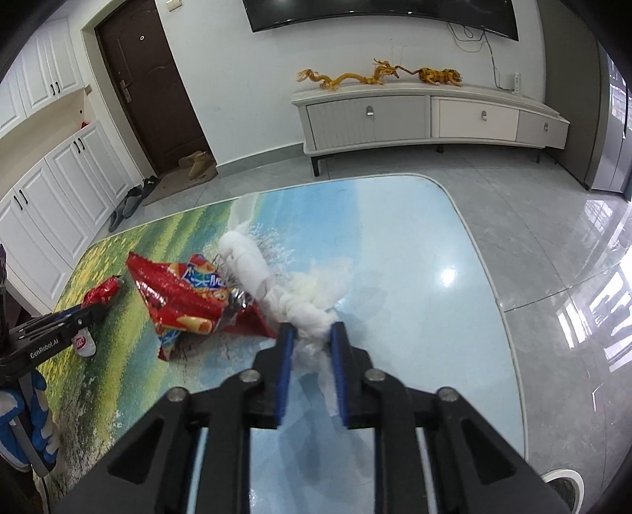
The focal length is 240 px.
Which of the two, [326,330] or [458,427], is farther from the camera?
[326,330]

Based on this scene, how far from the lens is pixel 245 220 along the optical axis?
216 mm

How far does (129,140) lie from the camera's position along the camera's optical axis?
4.941 feet

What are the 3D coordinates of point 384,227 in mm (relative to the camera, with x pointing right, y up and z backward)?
(53, 29, -172)

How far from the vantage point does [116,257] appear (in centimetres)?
24.9

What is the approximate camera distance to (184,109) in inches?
58.53

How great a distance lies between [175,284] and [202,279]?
0.018m

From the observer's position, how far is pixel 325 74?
962 mm

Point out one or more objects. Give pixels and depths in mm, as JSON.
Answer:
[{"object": "brown door", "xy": [158, 87], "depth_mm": 1286}, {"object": "larger red chip bag", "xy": [186, 301], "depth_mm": 113}, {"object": "low white TV cabinet", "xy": [427, 119], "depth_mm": 899}]

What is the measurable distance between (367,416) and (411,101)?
118.3 centimetres

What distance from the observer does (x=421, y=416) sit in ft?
0.198

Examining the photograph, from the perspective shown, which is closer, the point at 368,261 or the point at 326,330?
the point at 326,330

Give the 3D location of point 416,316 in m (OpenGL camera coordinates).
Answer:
(0.057, -0.028, -0.124)

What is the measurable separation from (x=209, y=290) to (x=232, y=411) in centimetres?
8.0

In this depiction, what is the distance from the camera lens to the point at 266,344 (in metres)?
0.134

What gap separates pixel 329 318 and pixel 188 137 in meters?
2.225

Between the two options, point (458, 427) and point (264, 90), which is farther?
point (264, 90)

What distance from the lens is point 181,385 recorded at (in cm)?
12.3
